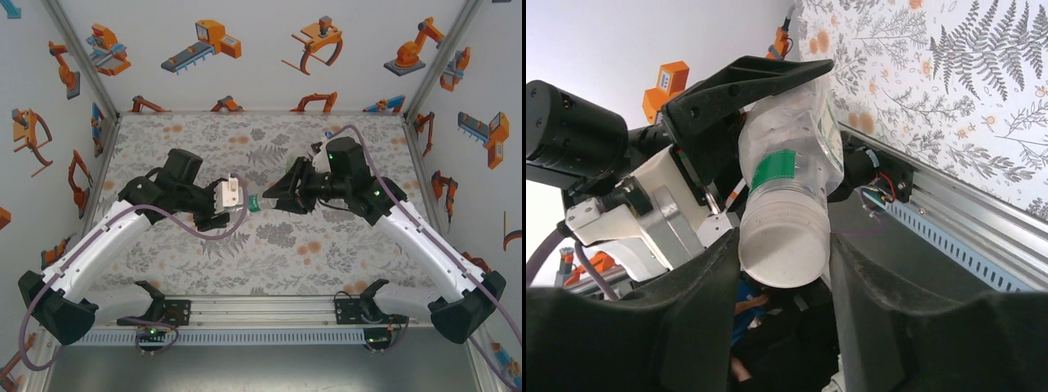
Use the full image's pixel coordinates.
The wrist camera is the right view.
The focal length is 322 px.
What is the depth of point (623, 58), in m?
0.614
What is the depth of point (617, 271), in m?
0.723
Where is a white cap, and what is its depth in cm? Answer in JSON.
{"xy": [783, 255], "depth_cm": 13.3}
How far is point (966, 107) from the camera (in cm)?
37.8
